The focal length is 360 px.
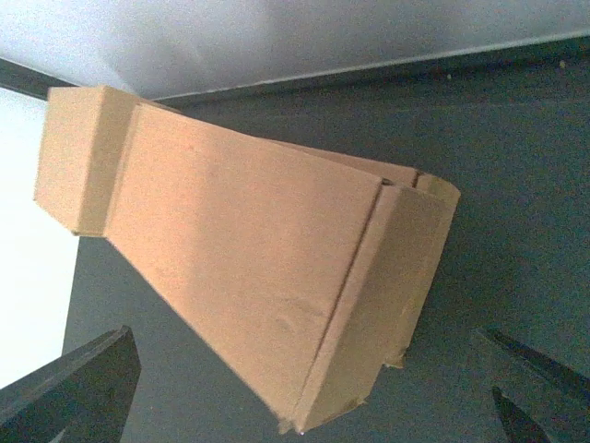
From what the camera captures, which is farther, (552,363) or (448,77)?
(448,77)

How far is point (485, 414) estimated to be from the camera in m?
0.09

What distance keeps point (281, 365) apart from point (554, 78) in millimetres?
188

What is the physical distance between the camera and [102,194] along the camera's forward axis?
0.24m

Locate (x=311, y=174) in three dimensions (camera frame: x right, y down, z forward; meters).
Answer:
(0.007, -0.017, 0.129)

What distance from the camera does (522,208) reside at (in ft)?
0.57

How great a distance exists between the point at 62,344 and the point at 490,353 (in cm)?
65.4

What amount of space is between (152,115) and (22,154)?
1.301 feet

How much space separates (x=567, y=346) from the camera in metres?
0.16

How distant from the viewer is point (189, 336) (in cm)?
33.5

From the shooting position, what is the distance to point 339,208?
120 mm

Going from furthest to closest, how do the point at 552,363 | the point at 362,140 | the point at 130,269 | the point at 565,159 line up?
1. the point at 130,269
2. the point at 362,140
3. the point at 565,159
4. the point at 552,363

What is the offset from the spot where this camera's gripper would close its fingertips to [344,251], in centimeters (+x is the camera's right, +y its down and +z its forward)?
(1.4, -2.4, 2.2)

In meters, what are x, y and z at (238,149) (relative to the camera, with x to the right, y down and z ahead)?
(-0.023, -0.032, 0.159)

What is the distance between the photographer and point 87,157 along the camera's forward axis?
23.4 centimetres

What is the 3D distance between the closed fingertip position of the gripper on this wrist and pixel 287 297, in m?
0.04

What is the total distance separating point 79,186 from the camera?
239mm

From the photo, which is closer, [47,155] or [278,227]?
[278,227]

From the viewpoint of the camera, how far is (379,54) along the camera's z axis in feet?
0.82

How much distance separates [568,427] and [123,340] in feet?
0.30

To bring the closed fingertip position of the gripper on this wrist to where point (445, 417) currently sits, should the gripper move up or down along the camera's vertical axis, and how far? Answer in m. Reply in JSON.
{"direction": "down", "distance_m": 0.069}

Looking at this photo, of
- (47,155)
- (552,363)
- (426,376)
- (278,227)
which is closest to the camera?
(552,363)

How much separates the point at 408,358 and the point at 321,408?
96 millimetres

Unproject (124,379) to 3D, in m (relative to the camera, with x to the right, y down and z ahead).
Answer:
(-0.042, 0.039, 0.090)

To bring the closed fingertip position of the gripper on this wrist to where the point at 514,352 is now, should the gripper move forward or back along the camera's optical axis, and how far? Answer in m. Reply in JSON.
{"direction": "back", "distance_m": 0.020}

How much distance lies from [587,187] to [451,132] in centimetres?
6.9

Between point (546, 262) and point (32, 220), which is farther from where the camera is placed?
point (32, 220)
